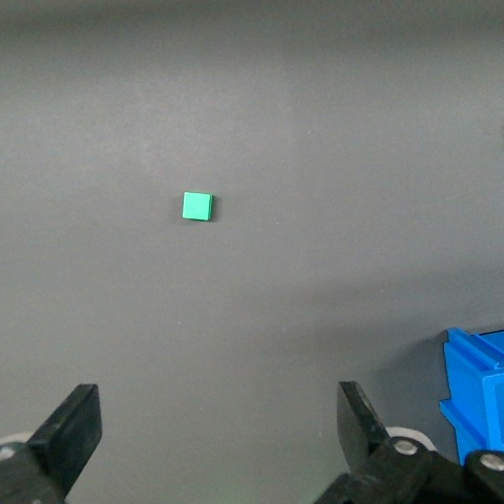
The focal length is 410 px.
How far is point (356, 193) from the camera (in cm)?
58.2
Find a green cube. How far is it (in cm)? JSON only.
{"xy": [196, 209], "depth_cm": 56.2}
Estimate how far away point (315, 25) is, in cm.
54.7
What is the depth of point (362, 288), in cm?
60.5
